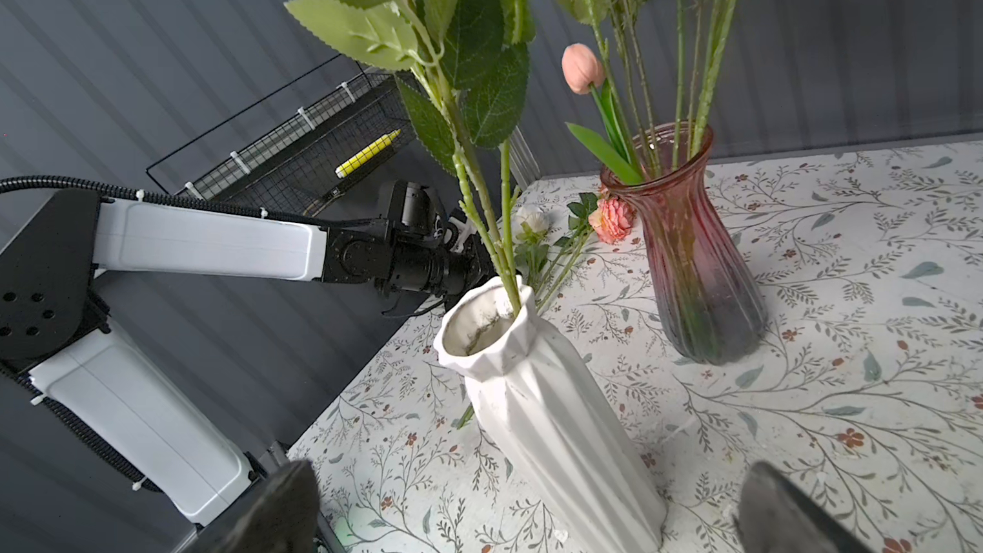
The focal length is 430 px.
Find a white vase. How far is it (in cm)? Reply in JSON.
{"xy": [548, 418], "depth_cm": 26.5}
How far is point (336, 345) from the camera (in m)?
0.813
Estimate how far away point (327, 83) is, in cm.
78.0
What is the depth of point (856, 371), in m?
0.374
